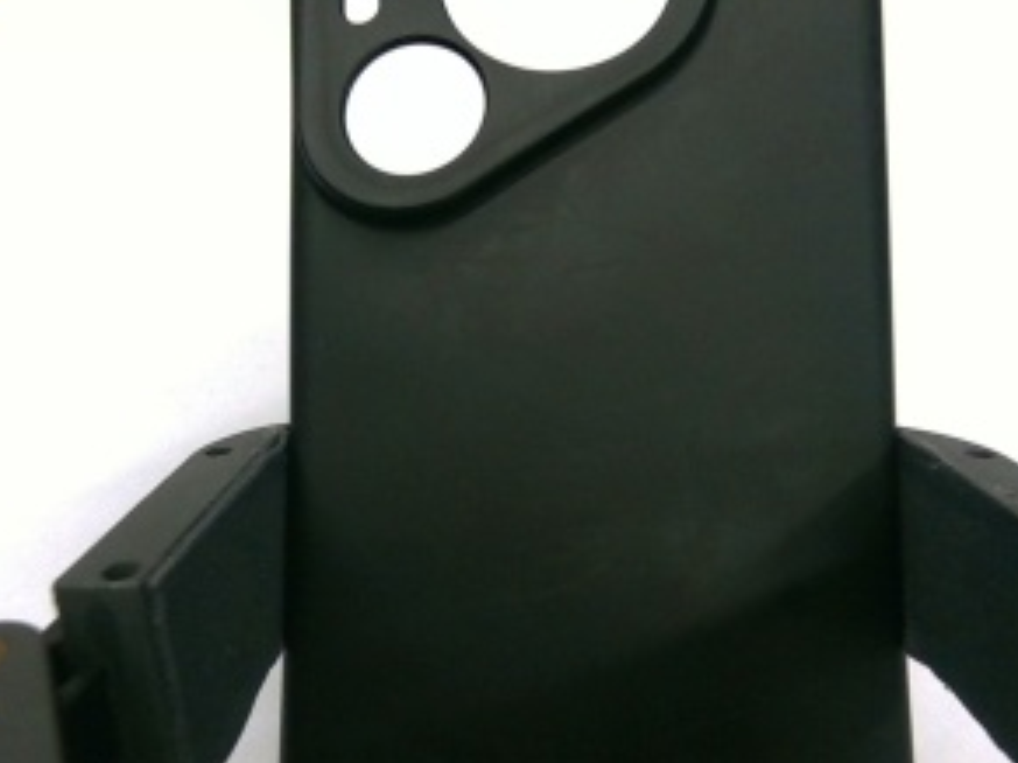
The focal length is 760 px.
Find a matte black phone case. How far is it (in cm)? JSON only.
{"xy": [592, 561], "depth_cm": 8.3}
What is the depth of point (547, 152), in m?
0.083
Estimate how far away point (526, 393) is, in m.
0.080
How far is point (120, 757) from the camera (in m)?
0.066
